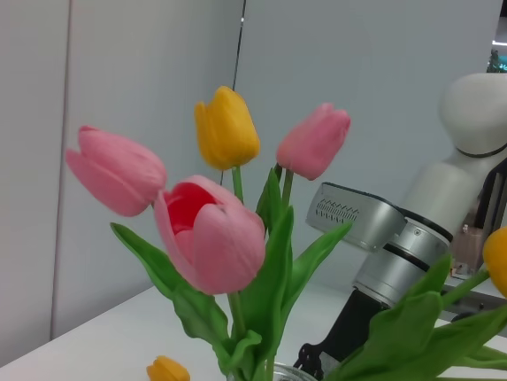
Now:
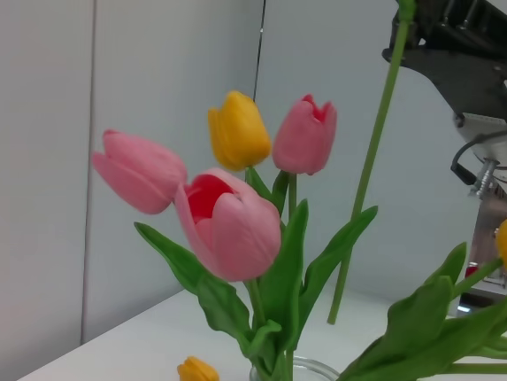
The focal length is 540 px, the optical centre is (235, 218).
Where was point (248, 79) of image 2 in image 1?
[227, 71]
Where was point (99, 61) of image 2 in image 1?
[74, 48]
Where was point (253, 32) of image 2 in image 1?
[233, 23]
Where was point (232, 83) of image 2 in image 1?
[210, 75]
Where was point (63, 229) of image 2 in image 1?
[33, 221]
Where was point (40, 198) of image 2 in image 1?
[9, 190]
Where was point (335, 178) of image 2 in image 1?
hidden
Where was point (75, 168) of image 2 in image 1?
[47, 159]
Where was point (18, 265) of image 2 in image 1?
out of view
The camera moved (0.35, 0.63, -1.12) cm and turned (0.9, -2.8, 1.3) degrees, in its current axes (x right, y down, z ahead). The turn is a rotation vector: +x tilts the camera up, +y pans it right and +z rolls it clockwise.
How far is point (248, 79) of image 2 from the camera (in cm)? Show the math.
Same point in image 1: (227, 71)
Lens distortion: small
With the camera's turn undone = (227, 71) rotated by (-0.9, 2.8, -1.3) degrees = (250, 80)
Shift in x = 250 - 248 = 2 px, too small to triangulate
Estimated depth ≈ 102.7 cm
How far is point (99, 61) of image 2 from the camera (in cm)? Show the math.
Same point in image 1: (74, 48)
Lens distortion: small
With the camera's turn undone = (74, 48) rotated by (-0.9, 2.8, -1.3) degrees = (99, 63)
Shift in y = 63 - 61 = 2 px, too small to triangulate
Estimated depth ≈ 64.2 cm
